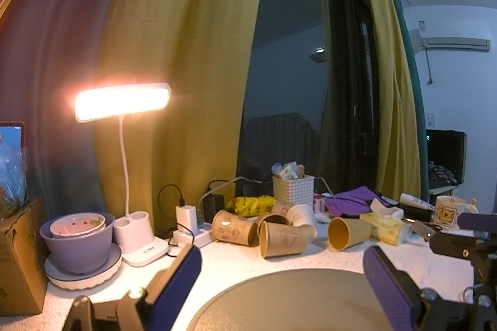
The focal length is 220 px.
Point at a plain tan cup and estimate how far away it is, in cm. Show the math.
Position in the image: (345, 233)
Endpoints: (347, 247), (350, 218)
Size in the image = √((350 - 347)² + (247 - 218)²) = 29 px
Actual size ≈ 5.9 cm
Distance from the camera = focal length · actual size / size in the image = 220 · 5.9 / 29 = 44.8 cm
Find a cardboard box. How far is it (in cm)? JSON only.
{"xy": [390, 231], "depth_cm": 44.2}
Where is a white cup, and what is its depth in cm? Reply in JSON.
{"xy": [448, 207], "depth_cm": 47.2}
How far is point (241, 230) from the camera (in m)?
0.449
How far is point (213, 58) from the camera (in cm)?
42.7
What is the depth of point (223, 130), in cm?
51.2
